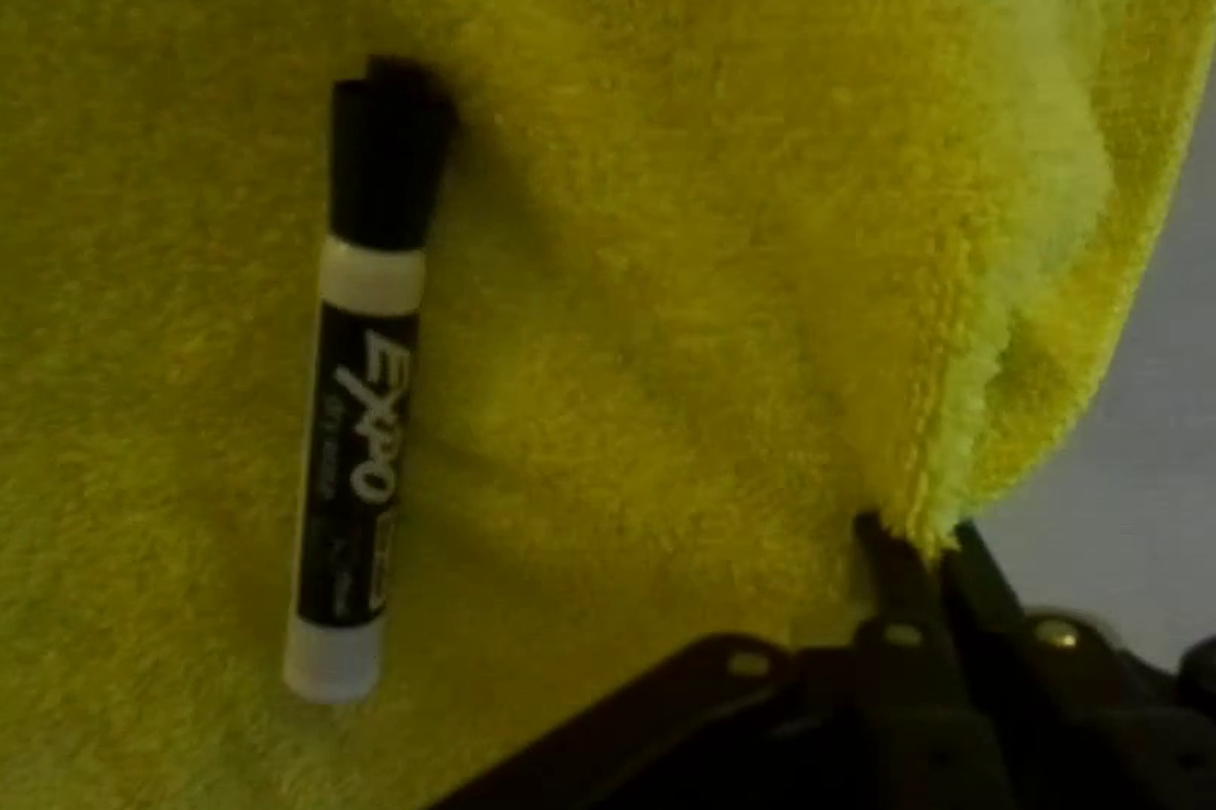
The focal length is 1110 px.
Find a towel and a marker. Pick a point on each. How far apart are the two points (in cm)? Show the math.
Towel: pixel (827, 98), depth ≈ 15.7 cm
Marker: pixel (392, 121), depth ≈ 15.9 cm
Gap in the image plane ≈ 6.2 cm
Depth gap = 15.9 - 15.7 = 0.2 cm
Straight-line distance = √(gap in the image plane² + depth gap²) = √(6.2² + 0.2²) = 6.2 cm
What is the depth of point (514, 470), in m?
0.186
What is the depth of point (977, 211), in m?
0.153
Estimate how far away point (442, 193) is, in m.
0.174
